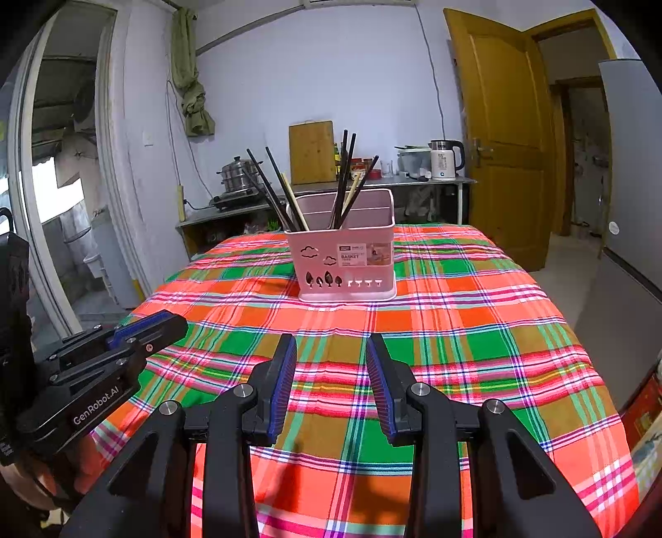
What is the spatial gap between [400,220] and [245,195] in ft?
3.348

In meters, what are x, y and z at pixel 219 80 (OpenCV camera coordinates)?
(-0.837, -1.500, 1.364)

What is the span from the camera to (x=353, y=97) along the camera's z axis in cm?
145.1

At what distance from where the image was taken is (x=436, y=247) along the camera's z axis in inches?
18.25

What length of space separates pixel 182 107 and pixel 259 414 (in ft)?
6.817

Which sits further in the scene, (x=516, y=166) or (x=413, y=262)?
(x=516, y=166)

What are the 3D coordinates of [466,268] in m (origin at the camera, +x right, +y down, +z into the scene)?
(0.230, -0.016, 0.384)

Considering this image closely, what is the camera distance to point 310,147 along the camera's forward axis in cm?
159.6

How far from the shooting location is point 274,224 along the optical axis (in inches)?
57.43

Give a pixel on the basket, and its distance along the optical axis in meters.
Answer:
(346, 261), 0.342 meters

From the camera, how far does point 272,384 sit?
3.28 inches

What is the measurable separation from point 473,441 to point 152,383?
33.8cm

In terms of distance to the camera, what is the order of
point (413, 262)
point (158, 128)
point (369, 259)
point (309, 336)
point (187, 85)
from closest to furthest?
point (309, 336) → point (369, 259) → point (413, 262) → point (158, 128) → point (187, 85)

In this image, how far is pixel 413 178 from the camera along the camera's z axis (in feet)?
4.642

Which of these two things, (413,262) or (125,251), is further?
(125,251)

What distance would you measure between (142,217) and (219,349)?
128.8 cm

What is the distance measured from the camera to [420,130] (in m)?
1.521

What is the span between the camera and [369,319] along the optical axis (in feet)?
1.055
